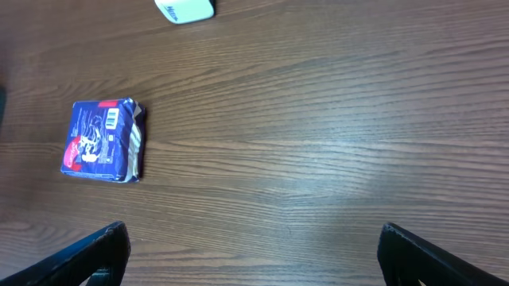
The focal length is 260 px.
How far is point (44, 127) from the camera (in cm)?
53.3
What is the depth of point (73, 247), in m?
0.072
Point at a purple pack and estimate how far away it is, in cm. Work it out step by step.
Location: (103, 154)
Edge pixels: (99, 179), (110, 100)
Size in pixels = √((110 - 99)² + (179 - 100)²) = 80 px
Real size ≈ 12.5 cm
Depth = focal length × real size / size in pixels = 260 × 12.5 / 80 = 40.6 cm
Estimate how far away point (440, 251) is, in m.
0.070
